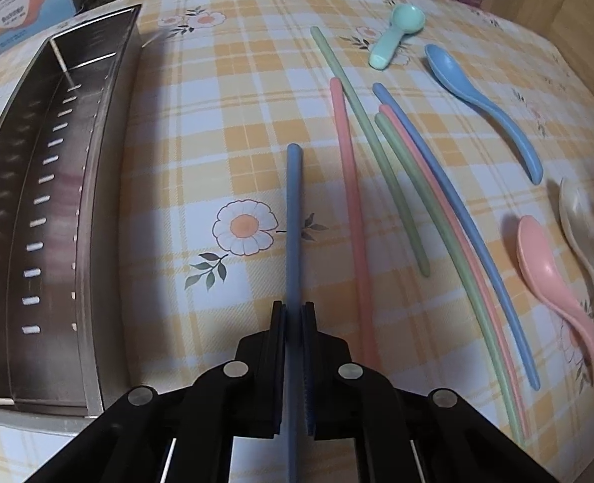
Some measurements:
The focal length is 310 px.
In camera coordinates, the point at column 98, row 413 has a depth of 3 in.
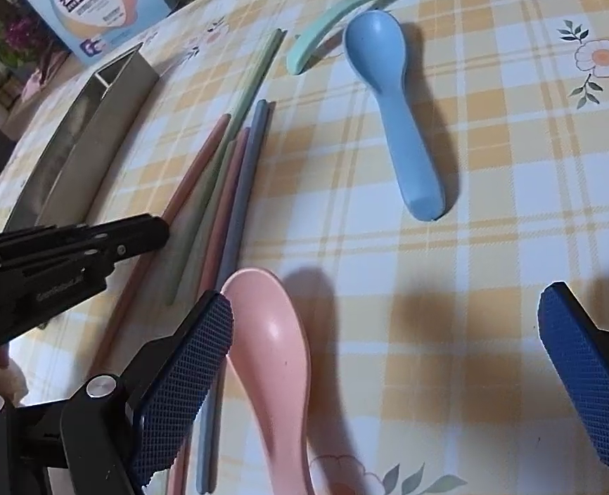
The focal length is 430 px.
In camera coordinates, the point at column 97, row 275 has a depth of 7 in.
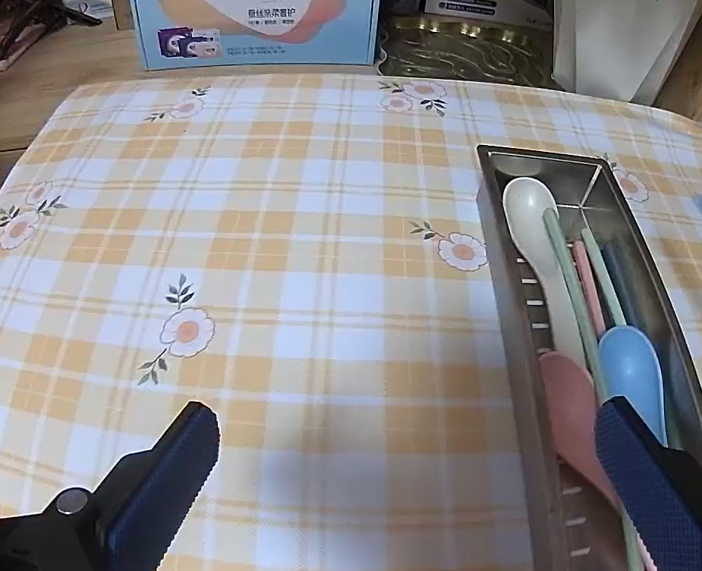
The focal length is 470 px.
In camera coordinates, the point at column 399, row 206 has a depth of 12 in.
